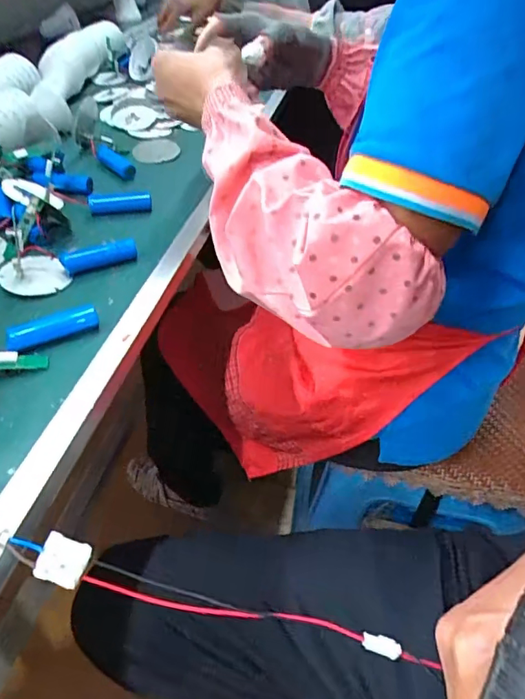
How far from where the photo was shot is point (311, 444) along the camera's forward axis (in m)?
0.587

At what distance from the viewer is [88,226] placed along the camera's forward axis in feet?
1.760

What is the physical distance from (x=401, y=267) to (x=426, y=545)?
0.277 m

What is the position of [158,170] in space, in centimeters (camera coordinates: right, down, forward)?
(-13.6, -23.4, 64.4)

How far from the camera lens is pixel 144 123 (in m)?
0.717

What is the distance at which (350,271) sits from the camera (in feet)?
1.013

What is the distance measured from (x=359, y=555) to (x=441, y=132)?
359mm

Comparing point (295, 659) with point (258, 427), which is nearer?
point (295, 659)

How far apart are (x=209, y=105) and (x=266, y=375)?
295 millimetres

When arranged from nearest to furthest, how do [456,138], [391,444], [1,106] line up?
[456,138]
[391,444]
[1,106]

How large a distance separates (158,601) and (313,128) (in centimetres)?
65.2

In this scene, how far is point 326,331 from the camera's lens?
0.345m

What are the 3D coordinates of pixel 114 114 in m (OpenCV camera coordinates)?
(-0.223, -0.352, 0.738)

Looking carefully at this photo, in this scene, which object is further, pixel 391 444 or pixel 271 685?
pixel 391 444

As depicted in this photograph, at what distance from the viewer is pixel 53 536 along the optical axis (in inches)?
10.90

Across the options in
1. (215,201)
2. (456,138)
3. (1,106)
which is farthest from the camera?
(1,106)

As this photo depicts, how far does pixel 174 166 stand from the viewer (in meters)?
0.637

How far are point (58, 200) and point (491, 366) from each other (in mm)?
503

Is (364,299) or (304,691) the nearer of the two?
(364,299)

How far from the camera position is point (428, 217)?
0.309 m

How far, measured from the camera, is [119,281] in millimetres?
458

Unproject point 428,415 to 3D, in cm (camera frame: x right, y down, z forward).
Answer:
(17.5, 7.0, 51.9)

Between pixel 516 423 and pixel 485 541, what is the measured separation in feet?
0.906
